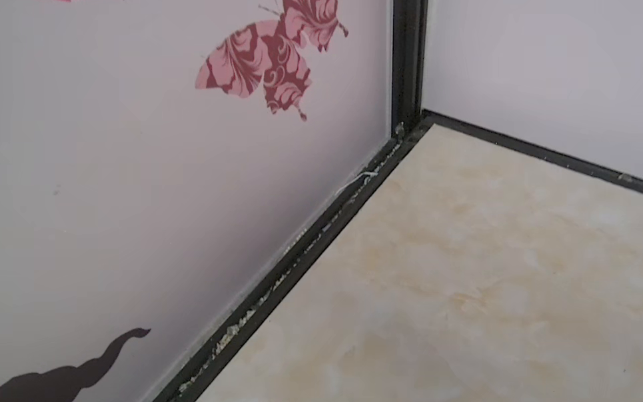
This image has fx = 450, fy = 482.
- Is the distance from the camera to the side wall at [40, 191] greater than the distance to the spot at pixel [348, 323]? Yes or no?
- no
